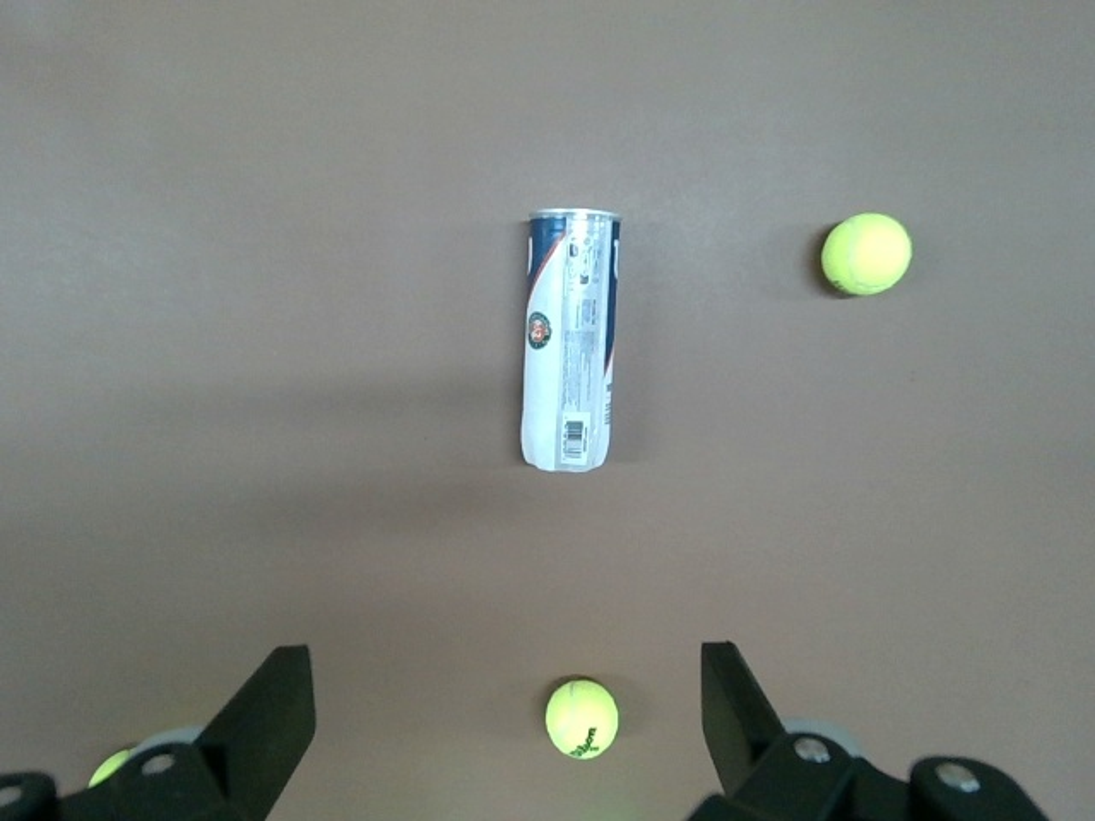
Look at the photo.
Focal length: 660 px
What length does the can have?
21.0 centimeters
the depth at the can?
51.2 centimeters
What width must the gripper clear to close on the can?
7.1 centimeters
